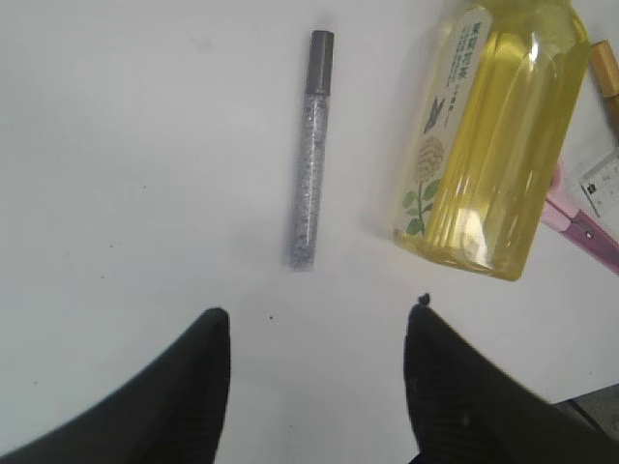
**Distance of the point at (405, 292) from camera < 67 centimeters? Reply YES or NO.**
YES

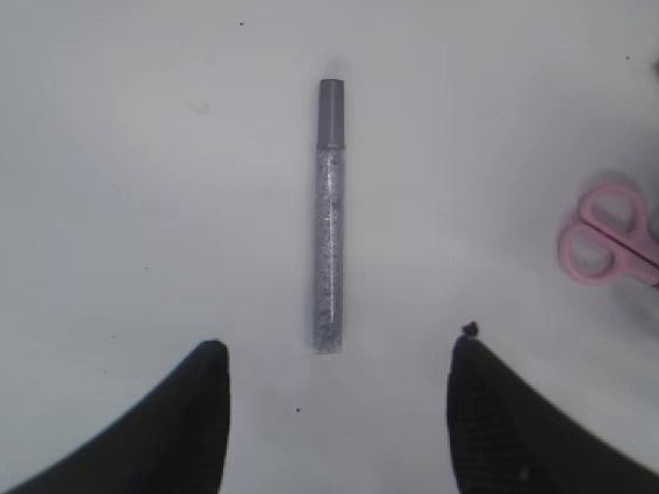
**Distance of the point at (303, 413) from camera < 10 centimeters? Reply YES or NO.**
NO

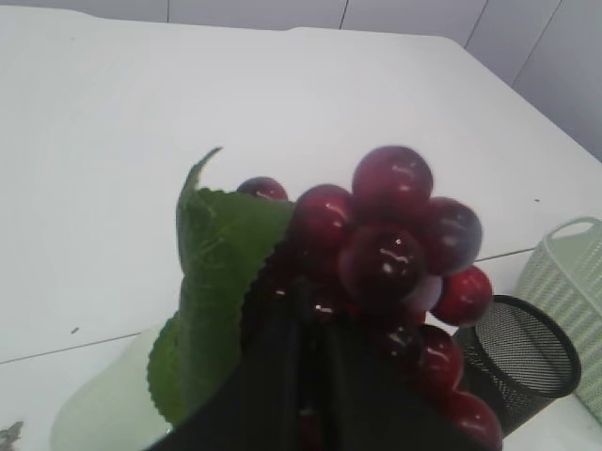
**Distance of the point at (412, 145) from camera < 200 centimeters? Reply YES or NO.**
YES

